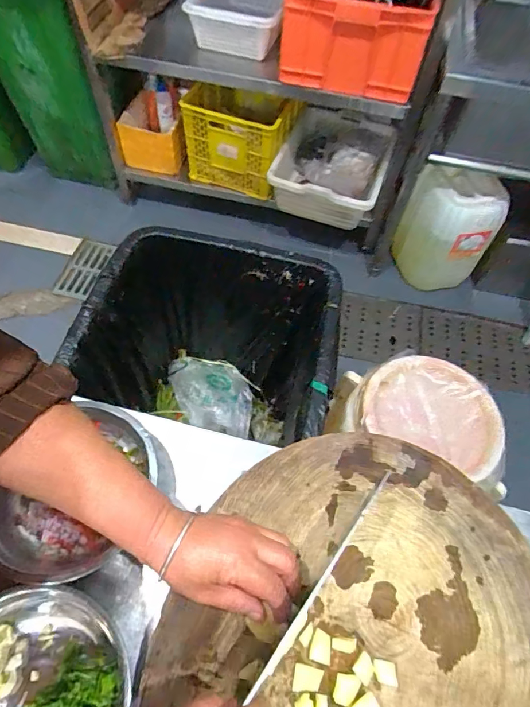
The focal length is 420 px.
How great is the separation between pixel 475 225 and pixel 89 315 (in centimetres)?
123.8

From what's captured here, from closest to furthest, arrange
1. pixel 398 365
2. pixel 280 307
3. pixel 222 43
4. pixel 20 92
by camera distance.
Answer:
1. pixel 398 365
2. pixel 280 307
3. pixel 222 43
4. pixel 20 92

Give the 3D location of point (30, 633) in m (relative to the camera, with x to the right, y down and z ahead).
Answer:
(-0.229, 0.273, 0.410)

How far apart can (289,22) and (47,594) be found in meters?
1.353

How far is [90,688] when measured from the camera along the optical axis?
0.375m

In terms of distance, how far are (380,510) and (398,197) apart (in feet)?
3.955

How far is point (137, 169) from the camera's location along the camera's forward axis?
63.90 inches

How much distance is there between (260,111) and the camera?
1414 millimetres

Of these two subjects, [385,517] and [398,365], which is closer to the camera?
[385,517]

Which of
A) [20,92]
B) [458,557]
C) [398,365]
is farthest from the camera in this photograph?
[20,92]

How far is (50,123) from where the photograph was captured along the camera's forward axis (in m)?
1.595

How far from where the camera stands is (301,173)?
159.1cm

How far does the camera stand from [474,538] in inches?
16.76

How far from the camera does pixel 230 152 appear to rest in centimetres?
148.6

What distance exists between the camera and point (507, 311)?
1650 mm

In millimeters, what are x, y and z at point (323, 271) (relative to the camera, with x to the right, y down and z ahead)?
(115, -160, 828)

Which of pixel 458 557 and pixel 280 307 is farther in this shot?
pixel 280 307

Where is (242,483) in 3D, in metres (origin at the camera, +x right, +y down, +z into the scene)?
(-0.023, 0.137, 0.444)

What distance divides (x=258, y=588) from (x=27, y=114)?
1.882 meters

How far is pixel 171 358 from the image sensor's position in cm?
110.0

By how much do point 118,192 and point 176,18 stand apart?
659 millimetres

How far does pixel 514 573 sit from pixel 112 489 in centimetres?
38.7

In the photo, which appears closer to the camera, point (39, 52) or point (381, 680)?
point (381, 680)
